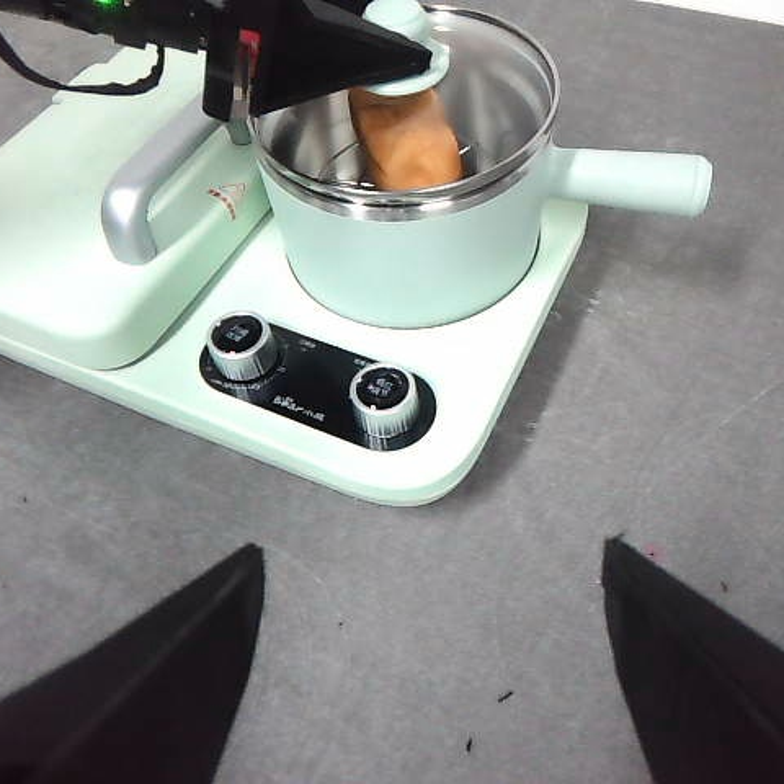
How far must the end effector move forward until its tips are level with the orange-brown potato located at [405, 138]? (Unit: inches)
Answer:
Approximately 11.5 inches.
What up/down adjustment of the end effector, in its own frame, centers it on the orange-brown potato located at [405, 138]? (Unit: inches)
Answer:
2.2 inches up.
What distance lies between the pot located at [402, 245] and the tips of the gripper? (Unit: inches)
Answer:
Approximately 10.0 inches.
